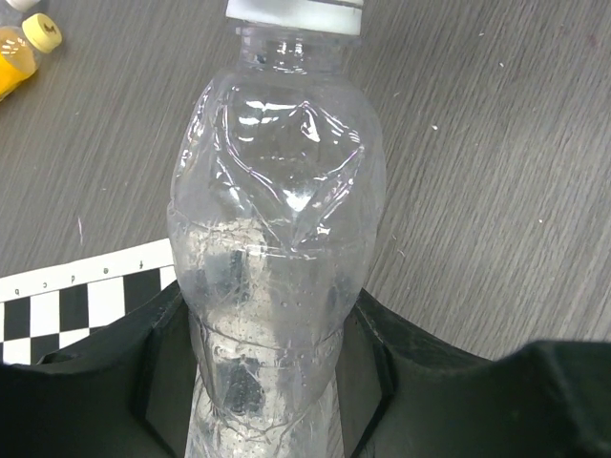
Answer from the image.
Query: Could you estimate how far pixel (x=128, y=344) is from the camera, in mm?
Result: 78 mm
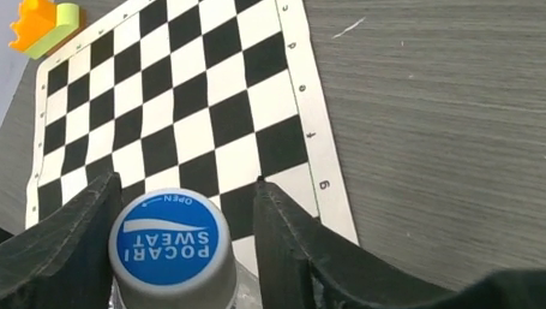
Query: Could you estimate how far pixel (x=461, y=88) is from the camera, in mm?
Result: 313 mm
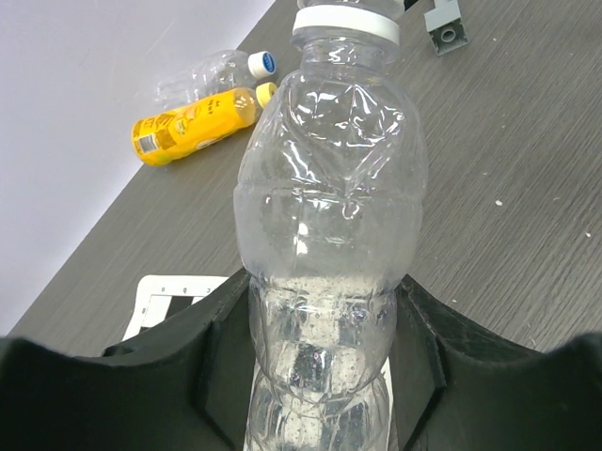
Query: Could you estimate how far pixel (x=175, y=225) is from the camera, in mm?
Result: 522 mm
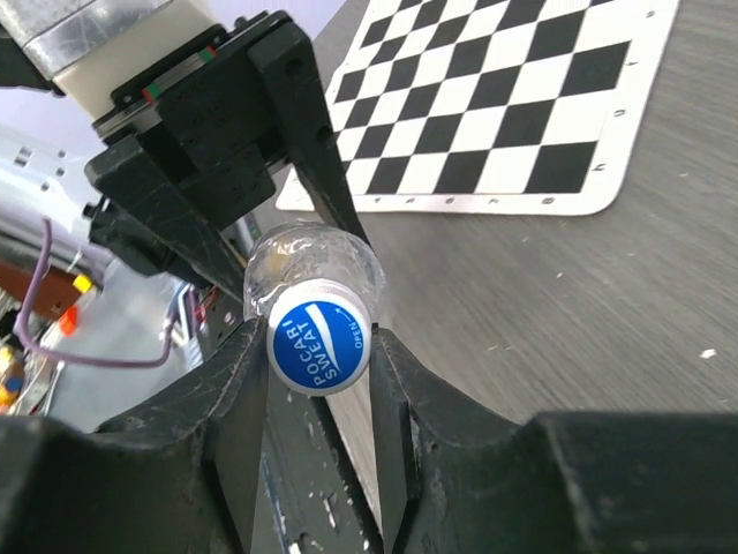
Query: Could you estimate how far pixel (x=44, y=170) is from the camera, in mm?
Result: 393 mm
